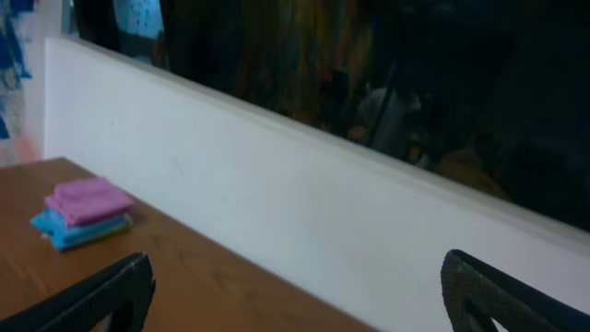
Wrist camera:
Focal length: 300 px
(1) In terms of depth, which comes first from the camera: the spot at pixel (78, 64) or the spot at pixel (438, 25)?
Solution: The spot at pixel (438, 25)
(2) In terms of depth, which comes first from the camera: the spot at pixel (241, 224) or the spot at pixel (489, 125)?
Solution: The spot at pixel (489, 125)
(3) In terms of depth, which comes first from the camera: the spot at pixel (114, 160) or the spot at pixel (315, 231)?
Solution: The spot at pixel (315, 231)
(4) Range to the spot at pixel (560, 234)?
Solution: Approx. 53.5 cm
